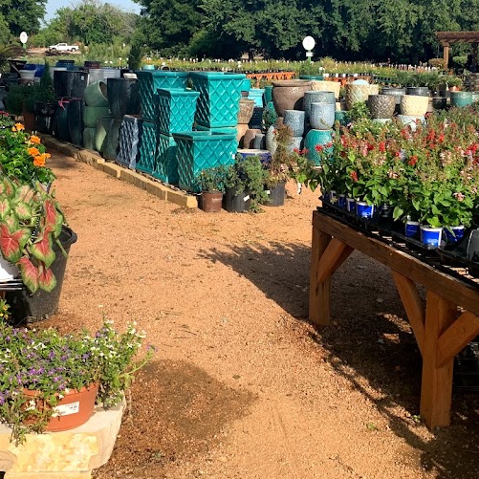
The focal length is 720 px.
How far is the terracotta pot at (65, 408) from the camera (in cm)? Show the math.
Endpoints: (23, 394), (98, 386)
Actual size ~ 29.0 cm
Apparent size = sqrt((98 - 23)**2 + (394 - 386)**2) = 75 px
Depth = focal length * actual size / apparent size = 720 * 29.0 / 75 = 278.4 cm
